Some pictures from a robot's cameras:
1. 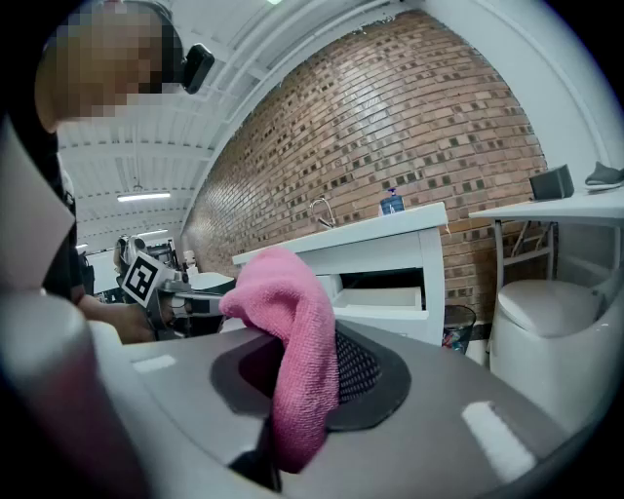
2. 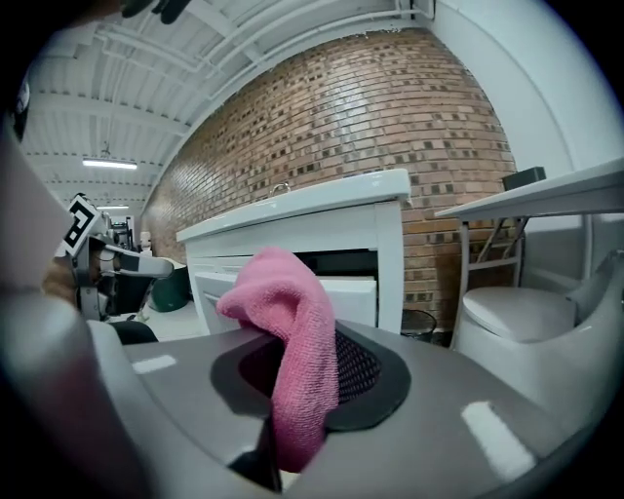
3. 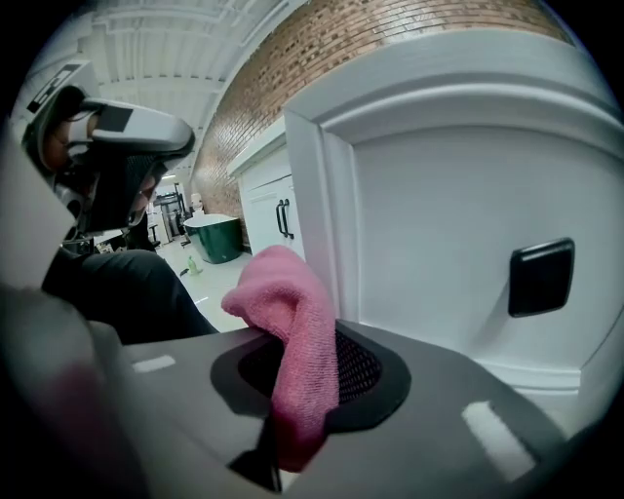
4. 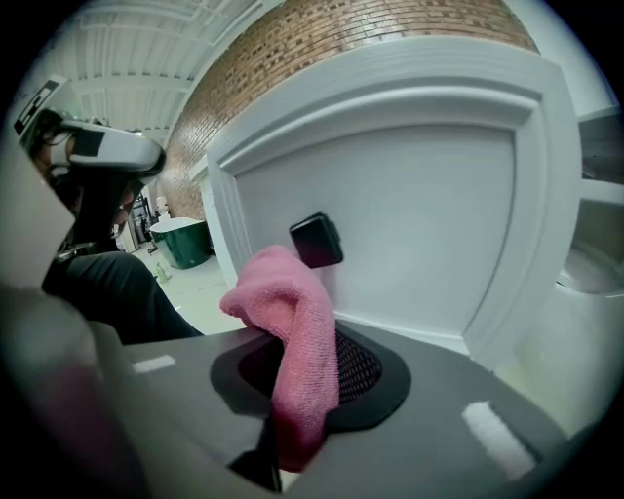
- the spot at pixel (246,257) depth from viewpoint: 15.4 cm.
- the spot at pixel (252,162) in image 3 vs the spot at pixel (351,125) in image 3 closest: The spot at pixel (351,125) in image 3.
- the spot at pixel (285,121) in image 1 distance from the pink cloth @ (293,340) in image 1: 154.7 cm.
